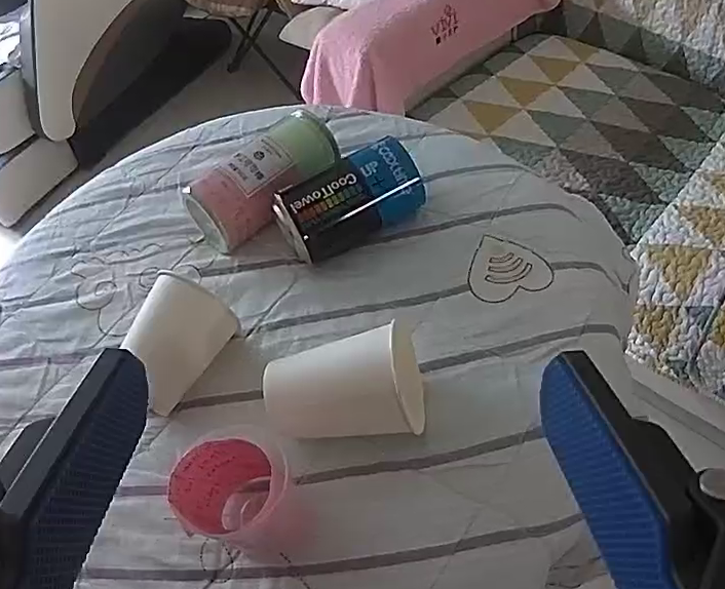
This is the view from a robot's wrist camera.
how much further is the spot at pixel <88, 118> than the spot at pixel <571, 45> from the cam
Options: 20.6 in | 11.7 in
20.6 in
how much further is the spot at pixel <267, 120> than the spot at pixel <253, 347> from the cam
Options: 3.1 in | 7.0 in | 10.5 in | 4.6 in
7.0 in
What depth does the camera see the spot at pixel <577, 26> at?
Options: 26.8 in | 14.8 in | 48.7 in | 8.2 in
48.7 in
What's the z-distance of the spot at pixel <616, 3> from the camera?
Options: 85.5 in | 44.8 in | 12.3 in | 23.5 in
44.8 in
